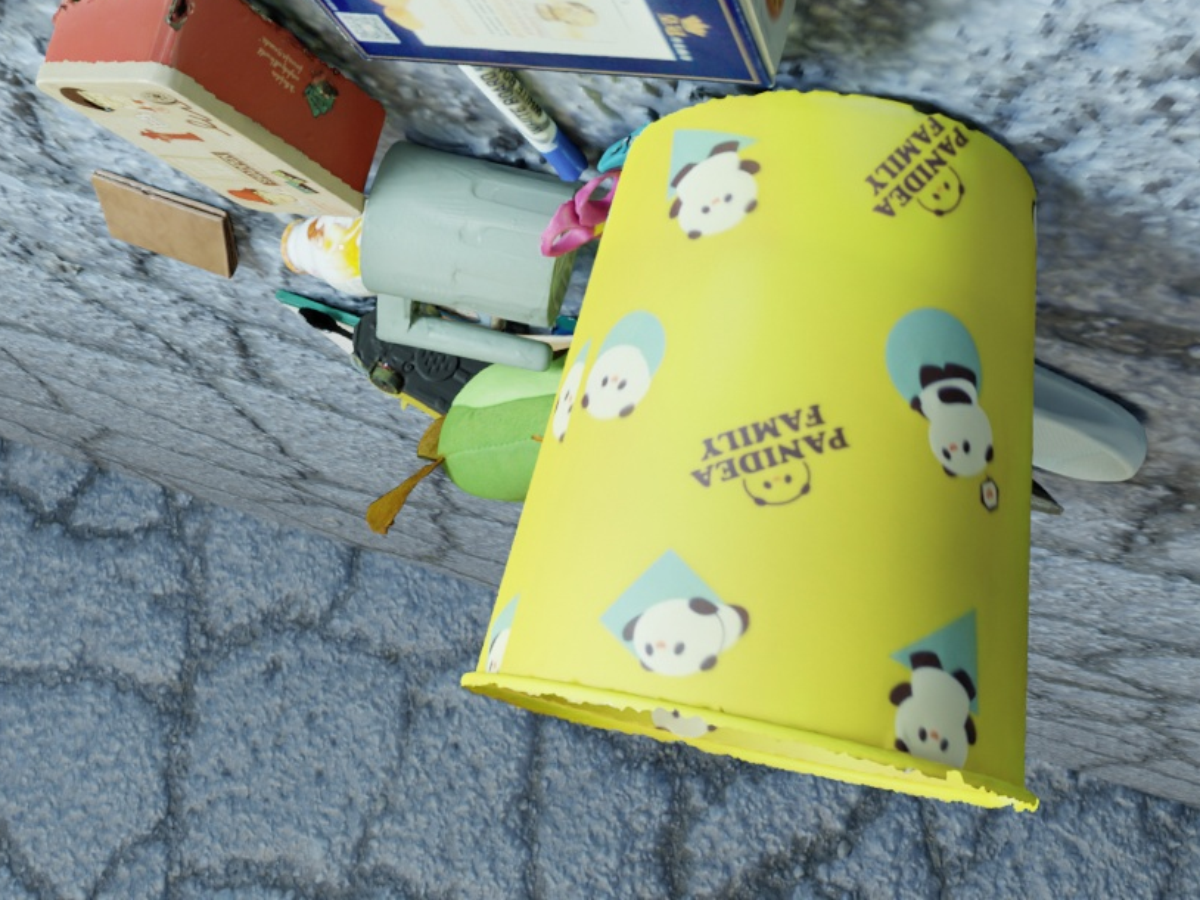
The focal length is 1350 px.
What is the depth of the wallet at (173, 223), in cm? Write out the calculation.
Edge pixels: (99, 200), (236, 248)
Physical span ≈ 10.7 cm
Span in pixels = √((236 - 99)² + (248 - 200)²) = 145 px
Distance from the camera = focal length · physical span / span in pixels = 1350 · 10.7 / 145 = 99.6 cm
